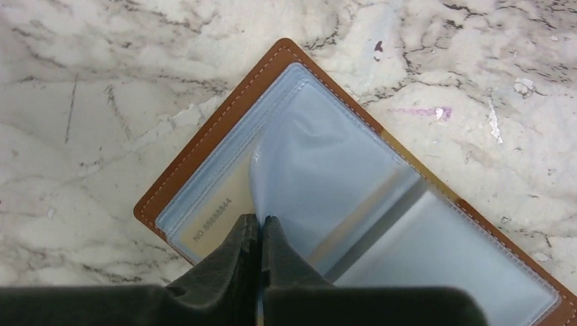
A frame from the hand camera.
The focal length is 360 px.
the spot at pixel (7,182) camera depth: 17 cm
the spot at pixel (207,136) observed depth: 16 cm
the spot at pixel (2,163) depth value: 17 cm
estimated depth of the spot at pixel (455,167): 16 cm
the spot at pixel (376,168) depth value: 15 cm
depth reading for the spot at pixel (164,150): 16 cm
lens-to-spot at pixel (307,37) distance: 15 cm
